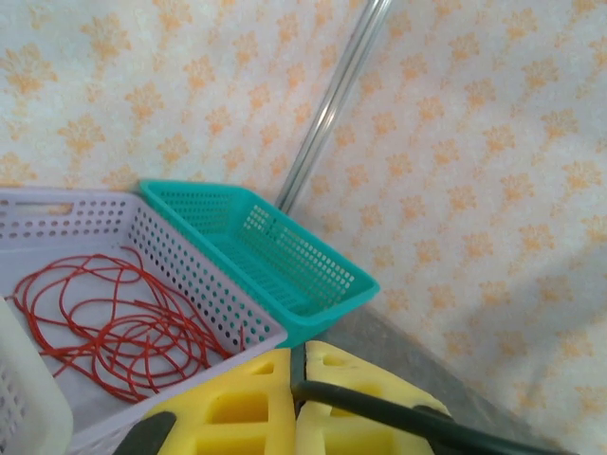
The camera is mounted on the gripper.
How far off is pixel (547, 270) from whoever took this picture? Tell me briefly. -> 64.0 cm, roughly.
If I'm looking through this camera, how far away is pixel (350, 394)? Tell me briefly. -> Maybe 6.5 cm.
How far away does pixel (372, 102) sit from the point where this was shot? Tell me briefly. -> Maybe 79.1 cm.
